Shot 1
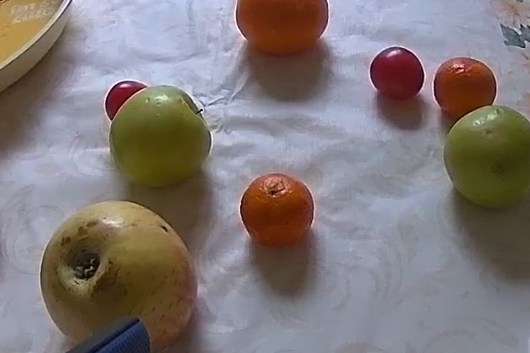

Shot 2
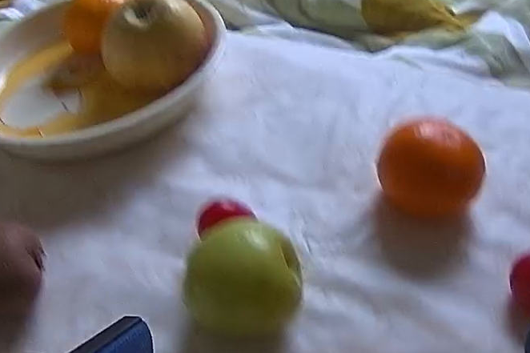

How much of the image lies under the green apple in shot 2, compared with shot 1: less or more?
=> less
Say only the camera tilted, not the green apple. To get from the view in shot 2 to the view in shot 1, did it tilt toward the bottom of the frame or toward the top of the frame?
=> toward the bottom of the frame
